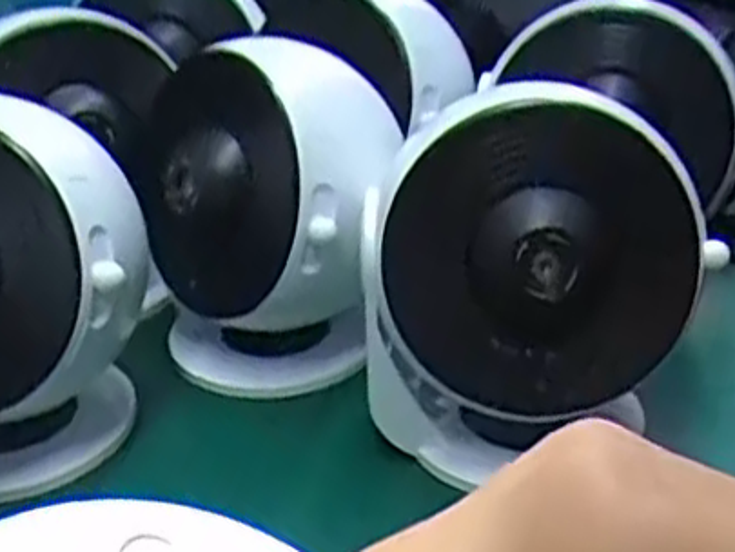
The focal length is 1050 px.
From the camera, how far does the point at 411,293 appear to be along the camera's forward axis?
12.91 inches

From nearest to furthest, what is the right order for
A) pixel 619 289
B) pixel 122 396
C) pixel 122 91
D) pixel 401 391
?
pixel 619 289
pixel 401 391
pixel 122 396
pixel 122 91

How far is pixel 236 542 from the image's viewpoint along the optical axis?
15.2cm

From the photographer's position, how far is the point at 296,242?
35.7cm

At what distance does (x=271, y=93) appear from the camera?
1.177 ft

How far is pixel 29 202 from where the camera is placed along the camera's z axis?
1.065ft

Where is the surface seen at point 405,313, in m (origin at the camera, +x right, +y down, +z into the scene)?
(0.012, 0.012, 0.330)

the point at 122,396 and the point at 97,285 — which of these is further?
the point at 122,396

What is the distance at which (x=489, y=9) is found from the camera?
2.795 feet

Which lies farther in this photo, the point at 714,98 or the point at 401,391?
the point at 714,98

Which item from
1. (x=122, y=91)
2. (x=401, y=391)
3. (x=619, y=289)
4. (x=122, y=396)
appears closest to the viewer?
(x=619, y=289)

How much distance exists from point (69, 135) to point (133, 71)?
0.325ft

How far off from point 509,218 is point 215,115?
0.410ft

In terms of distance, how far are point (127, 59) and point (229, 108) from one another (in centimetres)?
8.6

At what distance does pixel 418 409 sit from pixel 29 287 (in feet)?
0.428

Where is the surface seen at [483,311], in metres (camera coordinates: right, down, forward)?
(0.036, 0.011, 0.322)

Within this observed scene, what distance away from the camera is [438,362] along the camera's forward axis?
1.078ft

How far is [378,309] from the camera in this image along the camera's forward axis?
336 millimetres

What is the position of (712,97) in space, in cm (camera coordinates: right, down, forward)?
(13.1, -6.8, 39.8)

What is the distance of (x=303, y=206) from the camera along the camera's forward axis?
1.158 ft

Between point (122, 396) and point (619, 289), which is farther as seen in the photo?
point (122, 396)

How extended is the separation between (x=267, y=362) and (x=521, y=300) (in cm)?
13.1

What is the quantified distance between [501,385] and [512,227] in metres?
0.050
